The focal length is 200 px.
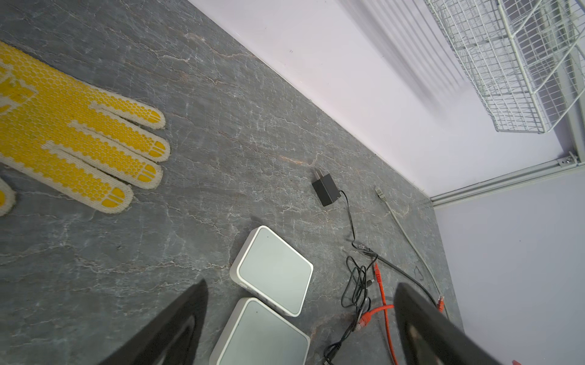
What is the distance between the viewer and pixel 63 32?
228 mm

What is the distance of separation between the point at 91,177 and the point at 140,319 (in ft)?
0.439

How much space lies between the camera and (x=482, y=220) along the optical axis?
2.356 feet

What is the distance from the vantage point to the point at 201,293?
0.301 ft

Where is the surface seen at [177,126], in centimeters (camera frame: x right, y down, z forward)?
(-15.7, -6.6, 27.2)

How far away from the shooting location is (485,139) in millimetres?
594

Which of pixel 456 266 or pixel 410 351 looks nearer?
pixel 410 351

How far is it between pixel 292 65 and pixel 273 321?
1.493ft

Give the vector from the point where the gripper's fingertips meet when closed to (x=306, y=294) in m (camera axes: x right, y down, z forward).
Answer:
(0.016, 0.109, 0.212)

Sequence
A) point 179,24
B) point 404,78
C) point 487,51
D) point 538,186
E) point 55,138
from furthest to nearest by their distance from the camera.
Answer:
point 538,186, point 404,78, point 179,24, point 487,51, point 55,138

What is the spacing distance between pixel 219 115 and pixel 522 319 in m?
0.906

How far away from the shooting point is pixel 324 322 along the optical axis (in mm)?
310

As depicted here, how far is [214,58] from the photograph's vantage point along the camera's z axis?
13.92 inches

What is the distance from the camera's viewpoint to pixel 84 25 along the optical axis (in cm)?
24.4

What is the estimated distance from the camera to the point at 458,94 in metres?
0.498

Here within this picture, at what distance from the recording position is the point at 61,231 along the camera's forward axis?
17.6 cm

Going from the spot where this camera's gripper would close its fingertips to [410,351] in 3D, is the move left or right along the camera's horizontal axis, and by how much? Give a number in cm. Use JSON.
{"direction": "right", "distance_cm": 4.6}

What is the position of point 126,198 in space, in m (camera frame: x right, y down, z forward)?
(-0.171, 0.018, 0.208)

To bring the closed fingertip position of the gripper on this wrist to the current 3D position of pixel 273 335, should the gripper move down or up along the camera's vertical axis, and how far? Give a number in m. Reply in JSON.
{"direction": "down", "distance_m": 0.116}

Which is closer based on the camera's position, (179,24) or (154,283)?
(154,283)

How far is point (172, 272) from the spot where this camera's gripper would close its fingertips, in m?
0.181

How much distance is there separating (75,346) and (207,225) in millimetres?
131

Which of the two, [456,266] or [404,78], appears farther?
[456,266]

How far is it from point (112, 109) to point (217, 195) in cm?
14.3

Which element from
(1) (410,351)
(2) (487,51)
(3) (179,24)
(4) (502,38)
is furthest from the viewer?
(3) (179,24)

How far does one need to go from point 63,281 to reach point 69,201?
64mm

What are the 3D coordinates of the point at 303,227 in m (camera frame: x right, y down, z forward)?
(0.013, 0.076, 0.347)
